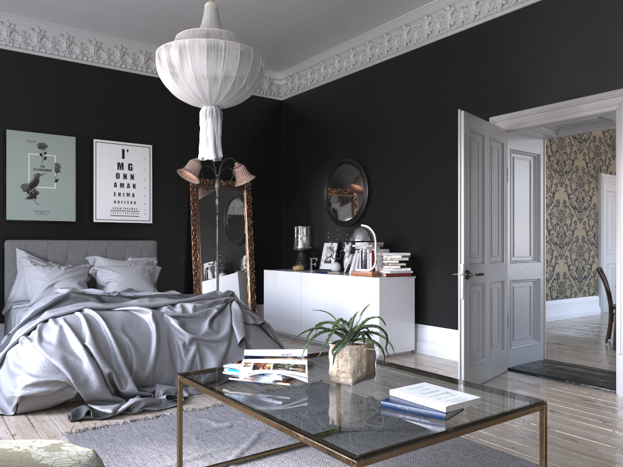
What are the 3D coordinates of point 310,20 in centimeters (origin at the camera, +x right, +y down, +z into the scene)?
(-1, -253, 660)

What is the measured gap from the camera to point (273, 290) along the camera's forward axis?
7659 millimetres

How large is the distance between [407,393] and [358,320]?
533 mm

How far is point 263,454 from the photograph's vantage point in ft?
10.4

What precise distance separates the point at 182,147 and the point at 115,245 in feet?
5.57

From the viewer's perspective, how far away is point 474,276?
15.6ft

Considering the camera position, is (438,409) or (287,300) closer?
(438,409)

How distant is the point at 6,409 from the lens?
4.09 metres

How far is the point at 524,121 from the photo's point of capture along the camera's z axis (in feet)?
17.3

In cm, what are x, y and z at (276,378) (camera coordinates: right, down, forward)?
(-16, 68, 255)

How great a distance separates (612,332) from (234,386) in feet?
22.8

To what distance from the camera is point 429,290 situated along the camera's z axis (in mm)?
6221

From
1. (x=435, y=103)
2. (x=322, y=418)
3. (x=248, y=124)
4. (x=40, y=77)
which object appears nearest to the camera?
(x=322, y=418)

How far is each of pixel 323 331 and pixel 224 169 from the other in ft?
19.2

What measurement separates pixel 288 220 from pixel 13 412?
5.15m

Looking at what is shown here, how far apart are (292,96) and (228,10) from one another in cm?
233

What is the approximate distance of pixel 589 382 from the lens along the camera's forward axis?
485cm

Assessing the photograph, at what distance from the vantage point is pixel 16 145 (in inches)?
255

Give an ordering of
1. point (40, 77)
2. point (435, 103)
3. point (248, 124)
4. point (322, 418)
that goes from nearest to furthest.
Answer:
point (322, 418)
point (435, 103)
point (40, 77)
point (248, 124)

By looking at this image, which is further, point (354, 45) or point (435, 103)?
point (354, 45)

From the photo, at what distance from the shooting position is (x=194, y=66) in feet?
12.1

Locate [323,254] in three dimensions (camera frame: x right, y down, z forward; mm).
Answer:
(165, 301, 7722)

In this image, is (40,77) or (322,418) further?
(40,77)
